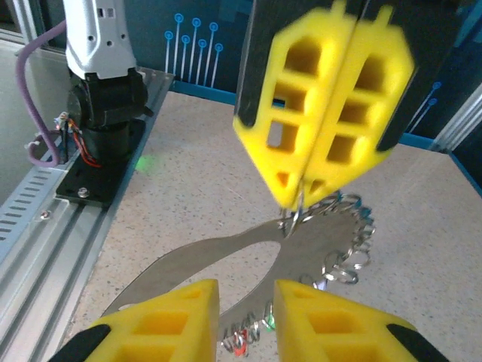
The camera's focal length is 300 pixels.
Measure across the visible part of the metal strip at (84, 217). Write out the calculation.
True size ≈ 9.4 cm
Edges: (43, 199), (109, 228)
Size in the image = √((109 - 43)² + (228 - 199)²) = 72 px
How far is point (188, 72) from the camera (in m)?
0.69
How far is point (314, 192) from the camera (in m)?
0.10
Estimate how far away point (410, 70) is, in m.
0.08
